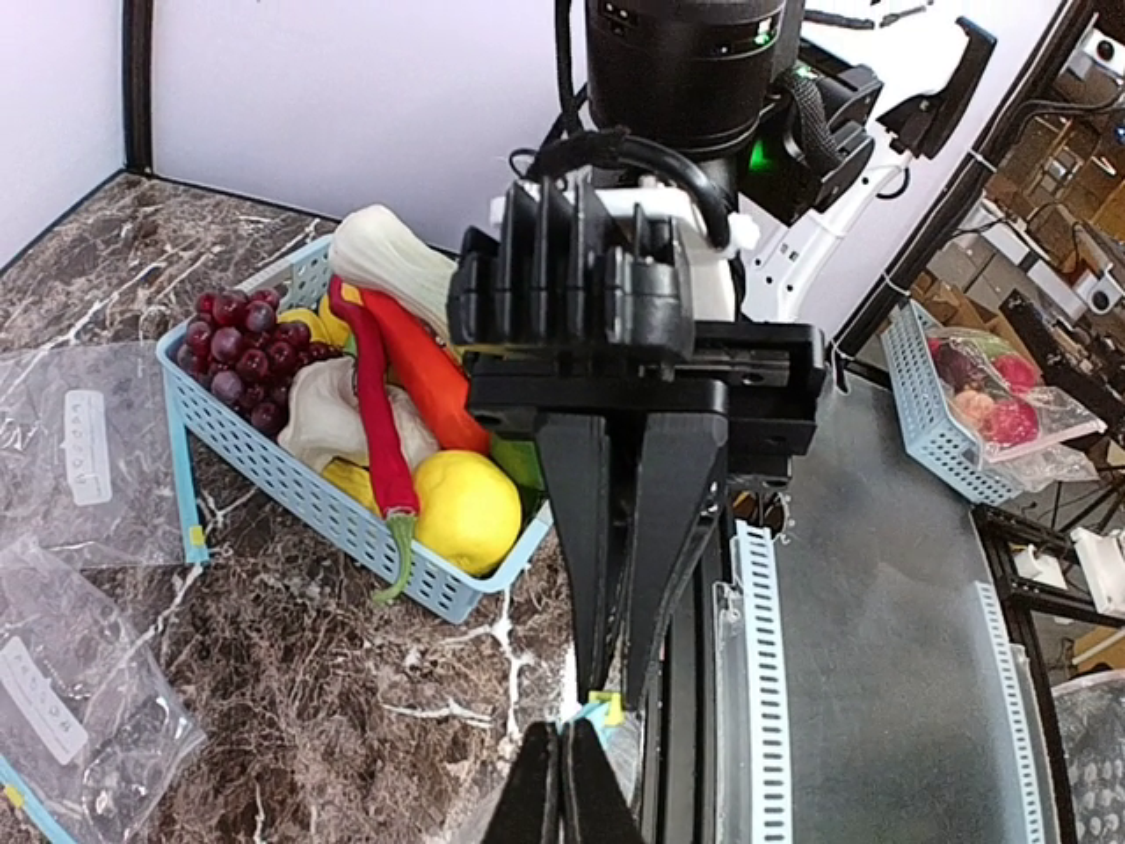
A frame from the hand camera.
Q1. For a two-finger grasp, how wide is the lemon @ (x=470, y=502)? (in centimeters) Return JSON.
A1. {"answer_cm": 7.0}

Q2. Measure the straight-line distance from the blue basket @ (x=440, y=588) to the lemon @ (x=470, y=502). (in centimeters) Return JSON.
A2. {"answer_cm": 6.2}

